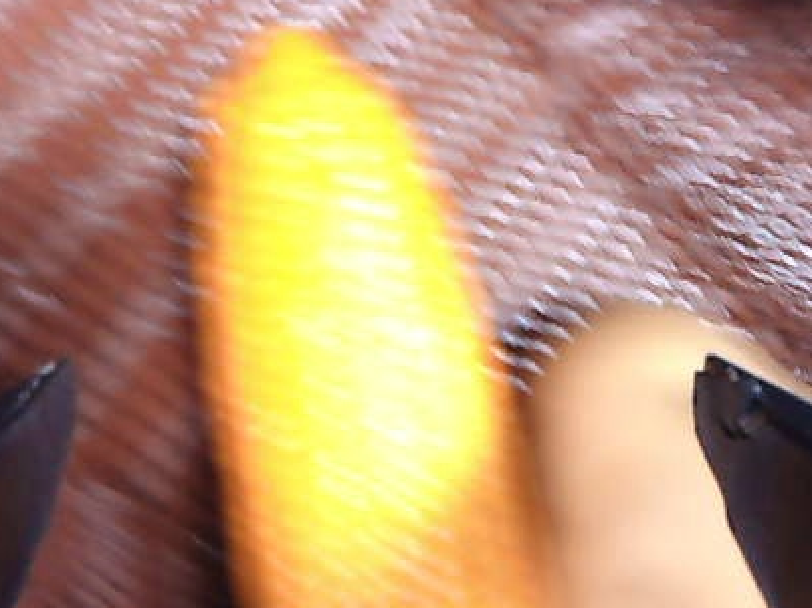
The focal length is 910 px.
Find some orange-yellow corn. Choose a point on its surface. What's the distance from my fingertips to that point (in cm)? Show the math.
Where the fingertips would meet: pixel (388, 390), depth: about 13.3 cm
Orange-yellow corn: pixel (362, 411), depth: about 18.0 cm
Ahead = object depth - fingertip depth = 18.0 - 13.3 = 4.7 cm
Right of the fingertips: about -0.5 cm
Down from the fingertips: about 1.4 cm
Distance = sqrt(ahead^2 + right^2 + down^2) = sqrt(4.7^2 + (-0.5)^2 + 1.4^2) = 4.9 cm
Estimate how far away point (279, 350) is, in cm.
18.7
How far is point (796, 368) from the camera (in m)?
0.23
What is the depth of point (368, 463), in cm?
17.8
